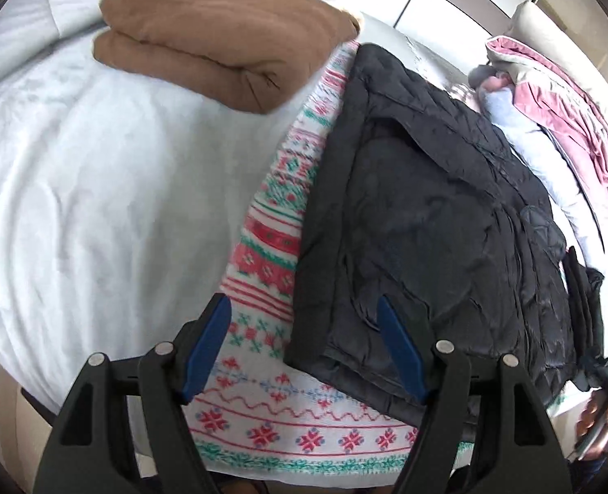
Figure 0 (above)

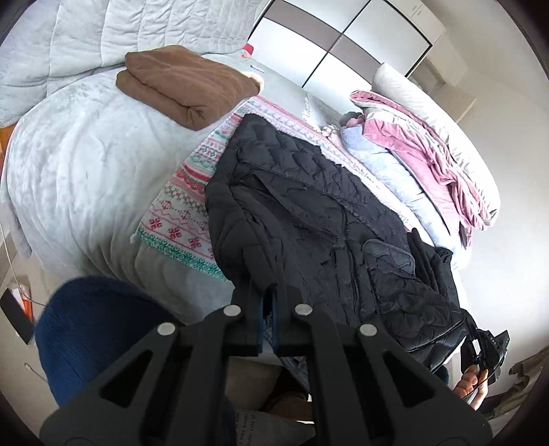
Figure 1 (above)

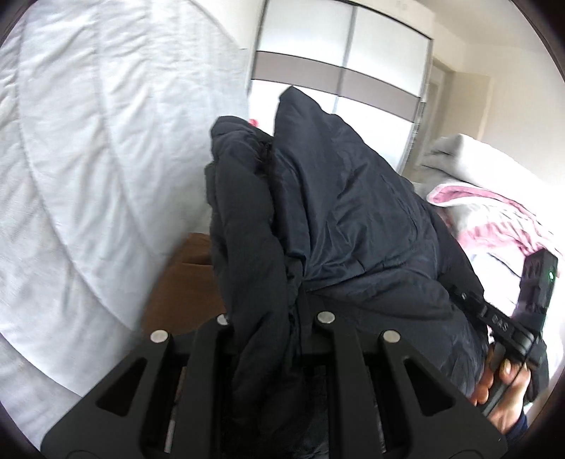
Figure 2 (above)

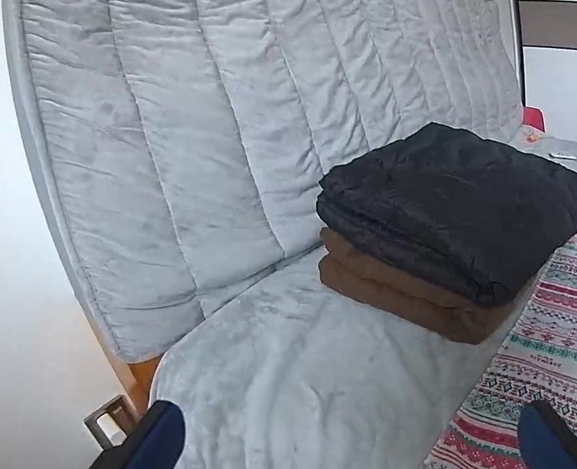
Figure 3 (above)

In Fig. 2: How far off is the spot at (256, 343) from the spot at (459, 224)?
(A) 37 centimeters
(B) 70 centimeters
B

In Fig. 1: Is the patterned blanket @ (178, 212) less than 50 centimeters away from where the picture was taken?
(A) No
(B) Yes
B

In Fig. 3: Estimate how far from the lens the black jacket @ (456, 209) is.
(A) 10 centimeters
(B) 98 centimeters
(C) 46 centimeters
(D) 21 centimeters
C

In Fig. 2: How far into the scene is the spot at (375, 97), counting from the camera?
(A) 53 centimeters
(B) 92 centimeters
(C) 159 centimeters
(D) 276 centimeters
C

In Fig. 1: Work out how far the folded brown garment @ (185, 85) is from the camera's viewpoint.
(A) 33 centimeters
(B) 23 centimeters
A

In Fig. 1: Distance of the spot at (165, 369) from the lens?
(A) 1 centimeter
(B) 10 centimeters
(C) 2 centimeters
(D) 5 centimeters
D

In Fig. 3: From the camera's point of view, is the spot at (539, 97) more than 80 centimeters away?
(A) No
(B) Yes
B

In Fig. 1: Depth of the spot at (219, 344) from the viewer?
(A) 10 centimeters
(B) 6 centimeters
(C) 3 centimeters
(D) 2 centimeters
B

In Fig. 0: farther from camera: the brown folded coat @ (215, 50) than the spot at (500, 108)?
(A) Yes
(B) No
B

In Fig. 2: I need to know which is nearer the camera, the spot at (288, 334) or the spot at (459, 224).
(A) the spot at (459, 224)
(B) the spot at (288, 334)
B

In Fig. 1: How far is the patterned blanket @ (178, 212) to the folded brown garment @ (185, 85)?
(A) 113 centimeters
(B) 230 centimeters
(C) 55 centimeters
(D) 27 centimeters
D

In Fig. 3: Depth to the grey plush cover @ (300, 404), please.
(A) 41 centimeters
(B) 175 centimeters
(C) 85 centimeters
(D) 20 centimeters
A

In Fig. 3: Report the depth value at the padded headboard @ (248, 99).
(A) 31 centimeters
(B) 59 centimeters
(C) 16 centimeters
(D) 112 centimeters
B

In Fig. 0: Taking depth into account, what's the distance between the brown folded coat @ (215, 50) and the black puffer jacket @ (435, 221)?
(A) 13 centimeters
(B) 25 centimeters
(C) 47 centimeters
B

